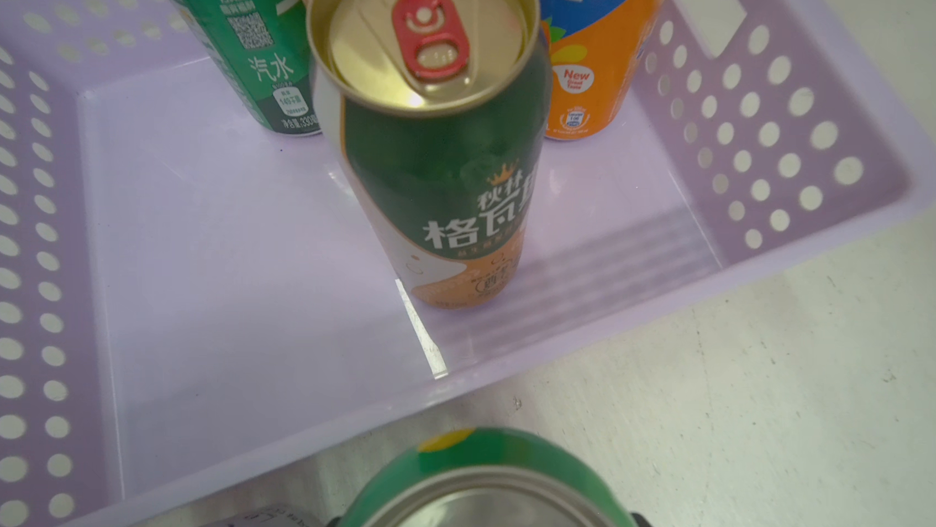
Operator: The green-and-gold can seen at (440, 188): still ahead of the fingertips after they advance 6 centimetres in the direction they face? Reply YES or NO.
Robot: NO
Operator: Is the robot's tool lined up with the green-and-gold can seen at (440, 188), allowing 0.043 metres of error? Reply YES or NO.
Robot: NO
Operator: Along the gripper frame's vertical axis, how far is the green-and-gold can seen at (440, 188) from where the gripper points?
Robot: up by 7.2 centimetres
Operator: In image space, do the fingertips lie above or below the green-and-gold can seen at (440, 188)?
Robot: below
